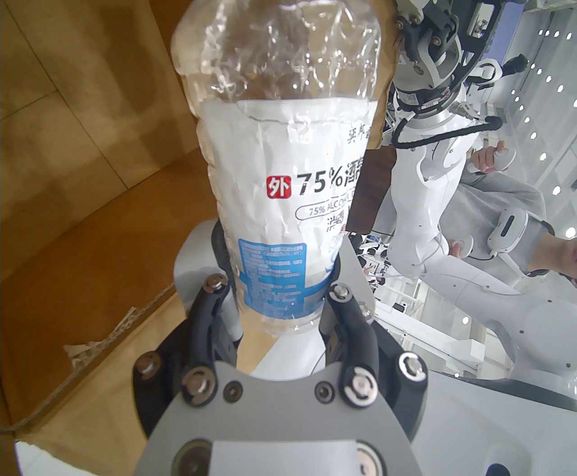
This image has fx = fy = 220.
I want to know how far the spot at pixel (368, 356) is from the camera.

About 64 mm

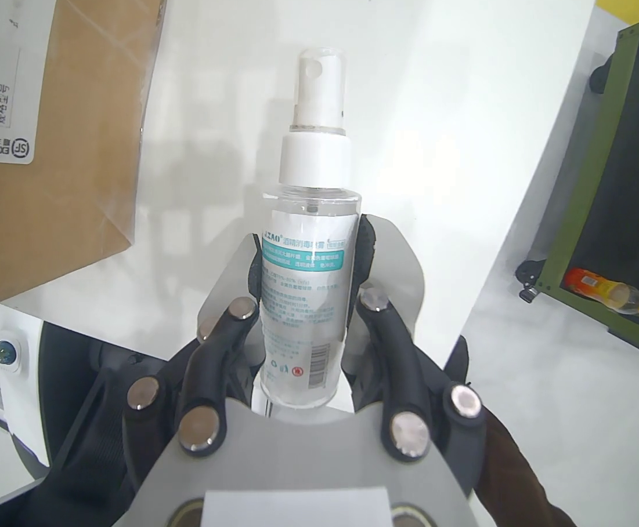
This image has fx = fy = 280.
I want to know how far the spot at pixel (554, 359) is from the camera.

About 882 mm

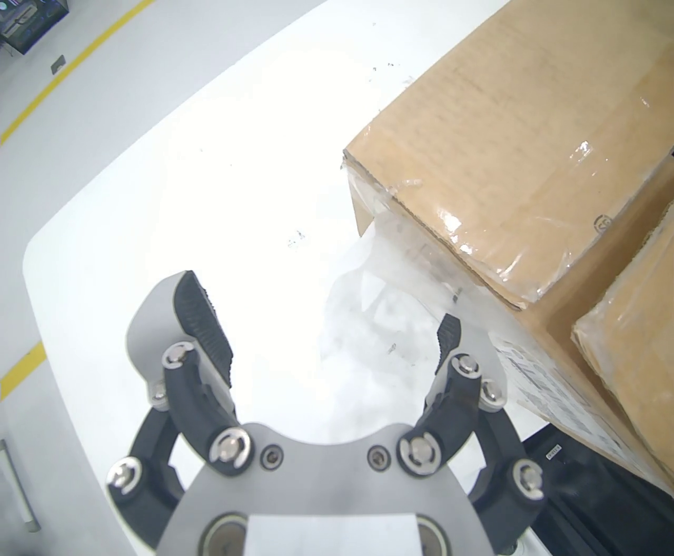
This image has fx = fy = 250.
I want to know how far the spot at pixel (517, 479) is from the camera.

About 61 mm

